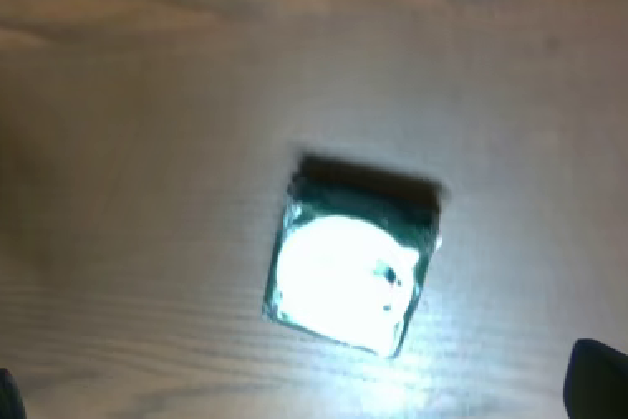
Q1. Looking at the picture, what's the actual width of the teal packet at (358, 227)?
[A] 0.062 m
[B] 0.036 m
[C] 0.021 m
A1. A

